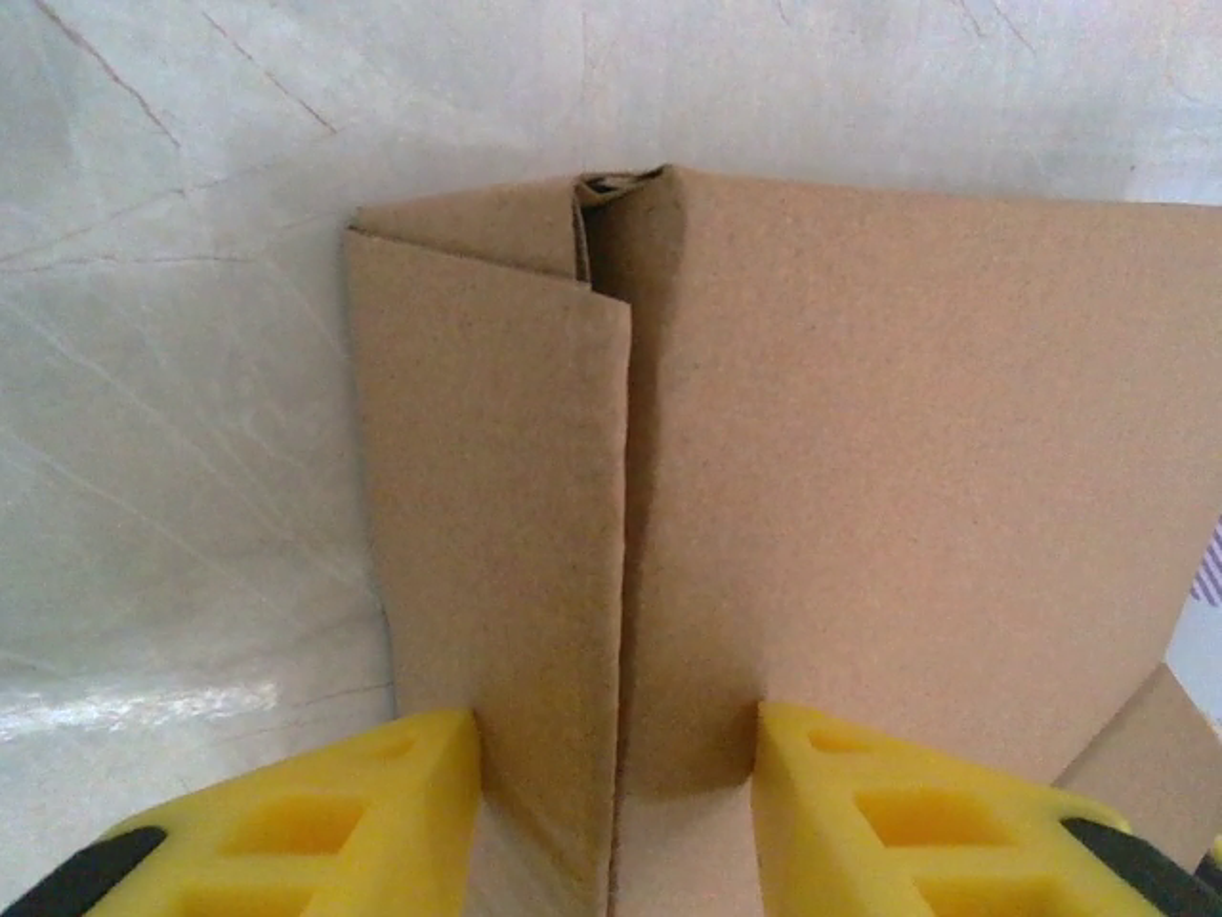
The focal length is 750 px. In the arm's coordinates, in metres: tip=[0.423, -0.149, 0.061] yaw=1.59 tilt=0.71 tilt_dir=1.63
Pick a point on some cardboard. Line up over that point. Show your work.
Cardboard: pixel (909, 497)
Spot straight below the gripper: (606, 744)
Offset right in the picture: about 0.047 m
Offset up in the picture: about 0.023 m
Picture right, in the arm's axes = (cos(yaw), sin(yaw)) = (cos(1.59), sin(1.59)) = (-0.019, 1.000)
Picture up, in the arm's axes = (-sin(yaw), cos(yaw)) = (-1.000, -0.019)
Move = offset right * picture right + offset up * picture up = 0.047 * (-0.019, 1.000) + 0.023 * (-1.000, -0.019) = (-0.024, 0.047) m
Target = tip + move = (0.423, -0.149) + (-0.024, 0.047) = (0.399, -0.102) m
Length of the move = sqrt((-0.024)^2 + 0.047^2) = 0.053 m
Lined up before the move (within 0.02 m)? 0.053 >= 0.02, so no
